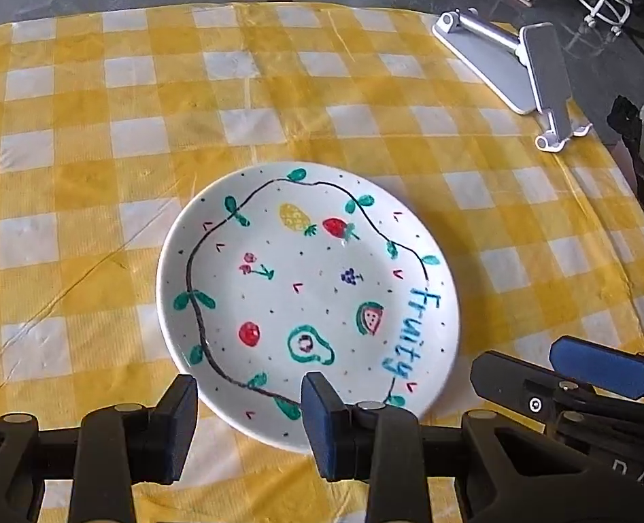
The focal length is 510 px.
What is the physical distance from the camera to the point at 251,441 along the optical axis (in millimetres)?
202

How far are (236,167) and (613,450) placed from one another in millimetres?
219

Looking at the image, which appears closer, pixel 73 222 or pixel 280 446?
pixel 280 446

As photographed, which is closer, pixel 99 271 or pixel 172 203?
pixel 99 271

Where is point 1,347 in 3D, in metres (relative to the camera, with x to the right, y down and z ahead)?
(-0.136, 0.038, 0.184)

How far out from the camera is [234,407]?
19.4cm

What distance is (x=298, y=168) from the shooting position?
0.260m

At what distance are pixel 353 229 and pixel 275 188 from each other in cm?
4.5

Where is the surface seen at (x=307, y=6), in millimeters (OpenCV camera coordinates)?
(-7, -196, 357)

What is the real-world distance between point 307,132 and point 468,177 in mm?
108

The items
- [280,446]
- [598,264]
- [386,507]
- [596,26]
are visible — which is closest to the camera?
[386,507]

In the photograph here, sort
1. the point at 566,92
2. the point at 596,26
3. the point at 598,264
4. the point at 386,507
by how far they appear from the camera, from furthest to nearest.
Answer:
the point at 596,26
the point at 566,92
the point at 598,264
the point at 386,507

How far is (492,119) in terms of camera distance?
35.5 cm

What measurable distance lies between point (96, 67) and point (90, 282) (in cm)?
14.5

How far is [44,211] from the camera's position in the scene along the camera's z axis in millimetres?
220

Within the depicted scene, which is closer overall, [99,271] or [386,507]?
[386,507]

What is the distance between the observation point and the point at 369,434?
0.345 feet

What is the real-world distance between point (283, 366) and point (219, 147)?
4.92 inches

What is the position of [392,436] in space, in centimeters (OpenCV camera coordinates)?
(1.4, 3.3, 9.2)

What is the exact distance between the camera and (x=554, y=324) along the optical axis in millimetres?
283

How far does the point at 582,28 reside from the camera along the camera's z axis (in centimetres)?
152.7

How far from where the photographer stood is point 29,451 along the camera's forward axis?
0.075m

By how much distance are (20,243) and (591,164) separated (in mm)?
410
